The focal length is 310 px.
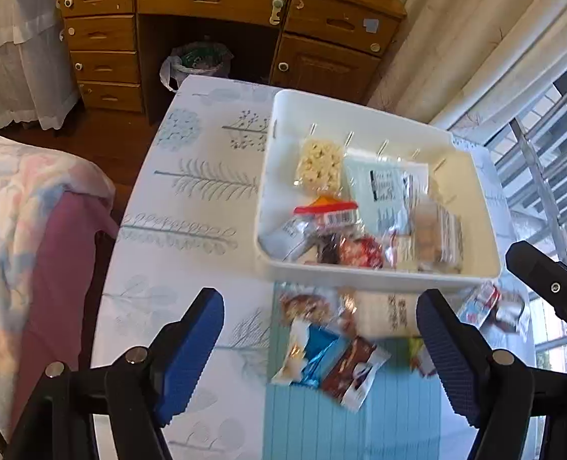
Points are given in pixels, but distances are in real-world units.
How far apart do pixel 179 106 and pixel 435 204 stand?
0.422m

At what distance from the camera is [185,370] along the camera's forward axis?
3.47 inches

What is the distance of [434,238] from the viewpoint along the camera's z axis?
14.31 inches

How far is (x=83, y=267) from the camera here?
584 millimetres

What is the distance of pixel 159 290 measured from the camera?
1.116 feet

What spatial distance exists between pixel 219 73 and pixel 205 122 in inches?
34.87

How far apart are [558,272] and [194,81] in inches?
22.32

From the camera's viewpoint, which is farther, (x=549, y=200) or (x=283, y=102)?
(x=549, y=200)

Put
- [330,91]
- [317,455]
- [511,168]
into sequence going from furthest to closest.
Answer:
[330,91], [511,168], [317,455]

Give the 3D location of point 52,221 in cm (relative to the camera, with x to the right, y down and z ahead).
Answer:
(-43.4, -0.9, 46.3)

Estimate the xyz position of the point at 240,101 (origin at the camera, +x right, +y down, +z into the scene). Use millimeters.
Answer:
(-77, -215, 490)

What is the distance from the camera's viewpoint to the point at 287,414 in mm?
305

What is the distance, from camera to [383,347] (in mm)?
357

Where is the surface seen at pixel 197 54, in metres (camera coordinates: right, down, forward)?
(-0.394, -0.753, 1.166)

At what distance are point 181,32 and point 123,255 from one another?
3.999 feet

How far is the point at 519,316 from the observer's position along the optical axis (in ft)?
1.071

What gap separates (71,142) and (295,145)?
46.15 inches

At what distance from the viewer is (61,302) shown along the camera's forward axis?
505 mm

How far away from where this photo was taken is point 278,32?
33.08 inches

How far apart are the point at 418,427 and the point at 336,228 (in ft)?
0.948

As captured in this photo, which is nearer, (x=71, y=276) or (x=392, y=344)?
(x=392, y=344)

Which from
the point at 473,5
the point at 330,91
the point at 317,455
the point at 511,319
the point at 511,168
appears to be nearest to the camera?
the point at 317,455
